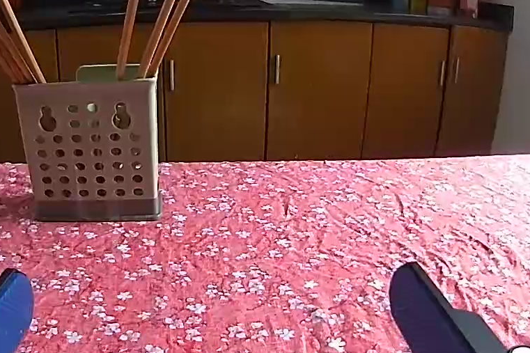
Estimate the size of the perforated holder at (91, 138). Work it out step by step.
True size ≈ 15.5 cm
Edges: (84, 68), (91, 220)
Size in the image = √((91 − 84)² + (220 − 68)²) = 152 px
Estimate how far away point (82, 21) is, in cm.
142.2
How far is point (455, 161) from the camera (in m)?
0.576
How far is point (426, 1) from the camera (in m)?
1.841
